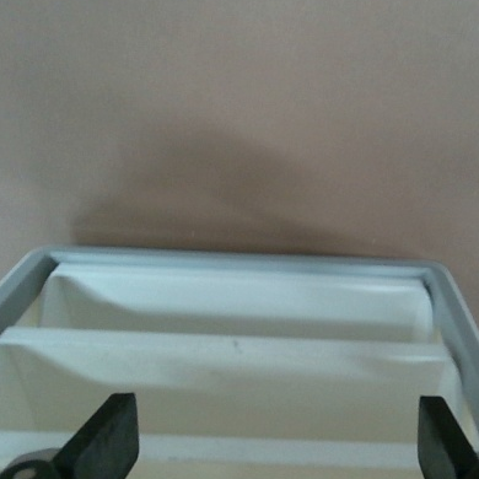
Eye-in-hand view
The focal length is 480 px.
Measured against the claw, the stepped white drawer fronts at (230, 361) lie left.
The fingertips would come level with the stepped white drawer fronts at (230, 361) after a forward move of 99 millimeters.
